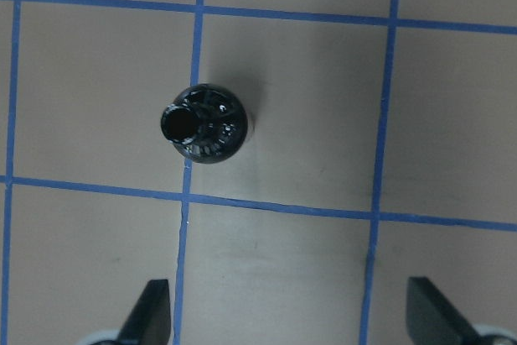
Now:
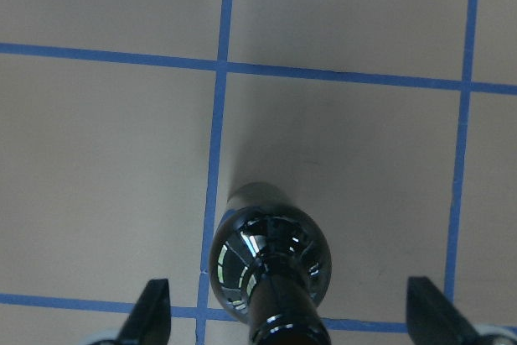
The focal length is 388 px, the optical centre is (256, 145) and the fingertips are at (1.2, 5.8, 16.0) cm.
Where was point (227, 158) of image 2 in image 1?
[204, 80]
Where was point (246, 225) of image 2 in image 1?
[190, 94]
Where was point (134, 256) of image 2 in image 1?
[135, 153]
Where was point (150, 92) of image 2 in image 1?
[146, 30]
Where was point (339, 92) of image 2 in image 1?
[290, 28]
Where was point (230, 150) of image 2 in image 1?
[206, 74]
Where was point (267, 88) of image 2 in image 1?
[234, 26]
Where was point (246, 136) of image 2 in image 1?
[218, 63]
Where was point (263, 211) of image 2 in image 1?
[208, 86]
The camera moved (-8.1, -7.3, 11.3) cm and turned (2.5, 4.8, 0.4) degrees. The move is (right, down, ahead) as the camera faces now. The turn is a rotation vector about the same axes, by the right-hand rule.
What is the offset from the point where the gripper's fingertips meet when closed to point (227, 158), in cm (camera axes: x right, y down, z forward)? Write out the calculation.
Same point in image 1: (204, 80)
Lens distortion: small
With the camera's turn undone = (204, 80) rotated by (-2.5, -4.8, -0.4) degrees = (170, 97)
Shift in y = 97 - 158 = -61 px
Pixels from centre = 97 - 145 = -48 px
Depth = (focal length · move down - pixels from centre · move ahead) / shift = (388 · (-7.3) - (-48) · 11.3) / (-61) = (-2832.4 - (-542.4)) / (-61) = -2290 / (-61) = 37.5 cm
Right of the camera = (x - centre x) · depth / focal length = (227 - 256) · 37.5 / 388 = -2.8 cm
Down from the camera = (y - centre y) · depth / focal length = (158 - 145) · 37.5 / 388 = 1.3 cm
Offset = (right, down, depth) - fingertips = (-2.8, 1.3, 37.5) - (1.2, 5.8, 16.0) = (-4.0, -4.5, 21.5) cm
Would the fingertips close on that exact spot? no
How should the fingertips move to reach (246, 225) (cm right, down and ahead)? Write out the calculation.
Same point in image 1: (190, 94)
Lens distortion: small
With the camera's turn undone = (190, 94) rotated by (-2.5, -4.8, -0.4) degrees = (156, 111)
Shift in y = 111 - 225 = -114 px
Pixels from centre = 111 - 145 = -34 px
Depth = (focal length · move down - pixels from centre · move ahead) / shift = (388 · (-7.3) - (-34) · 11.3) / (-114) = (-2832.4 - (-384.2)) / (-114) = -2448.2 / (-114) = 21.5 cm
Right of the camera = (x - centre x) · depth / focal length = (246 - 256) · 21.5 / 388 = -0.6 cm
Down from the camera = (y - centre y) · depth / focal length = (225 - 145) · 21.5 / 388 = 4.4 cm
Offset = (right, down, depth) - fingertips = (-0.6, 4.4, 21.5) - (1.2, 5.8, 16.0) = (-1.8, -1.4, 5.5) cm
Would the fingertips close on that exact spot? no
